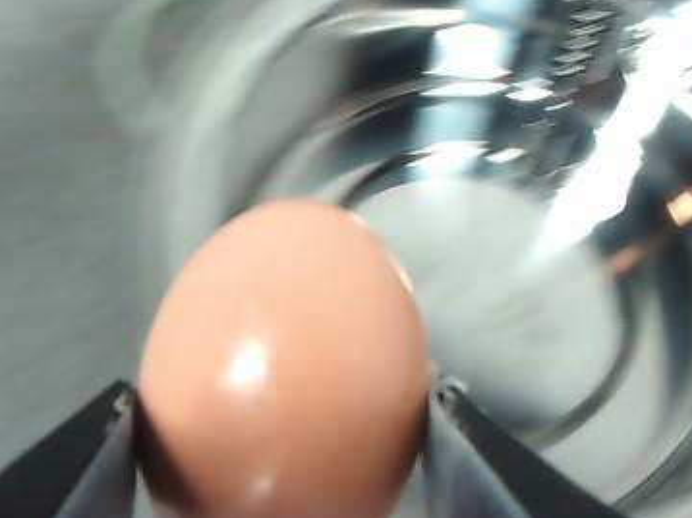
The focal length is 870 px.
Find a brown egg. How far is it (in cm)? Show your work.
Position in the image: (287, 370)
Edges: (142, 398), (426, 398)
Apparent size = 426 - 142 = 284 px
True size ~ 3.9 cm
Distance = focal length * true size / apparent size = 870 * 3.9 / 284 = 11.9 cm
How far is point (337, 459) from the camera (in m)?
0.110
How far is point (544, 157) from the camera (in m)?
0.357
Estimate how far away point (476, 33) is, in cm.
33.5
